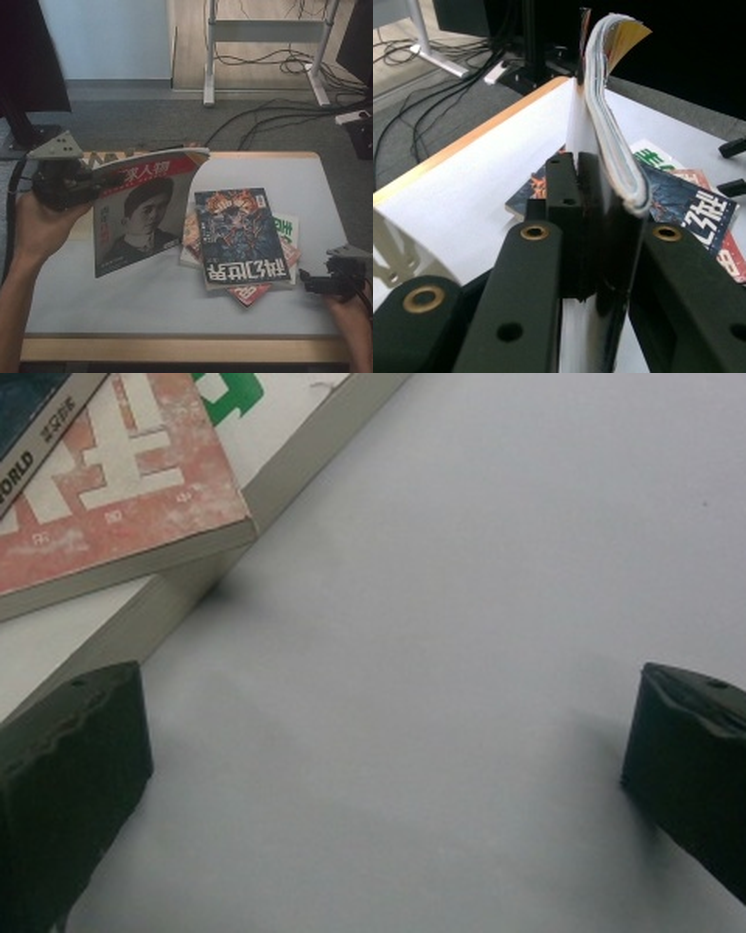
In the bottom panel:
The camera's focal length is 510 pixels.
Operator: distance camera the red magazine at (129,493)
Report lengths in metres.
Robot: 0.094
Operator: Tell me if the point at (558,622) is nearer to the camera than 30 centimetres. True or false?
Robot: True
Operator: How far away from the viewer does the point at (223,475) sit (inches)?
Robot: 3.8
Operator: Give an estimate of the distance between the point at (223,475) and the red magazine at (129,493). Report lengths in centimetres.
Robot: 1.8
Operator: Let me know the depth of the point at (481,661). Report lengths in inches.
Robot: 4.3
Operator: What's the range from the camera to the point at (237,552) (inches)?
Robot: 4.5
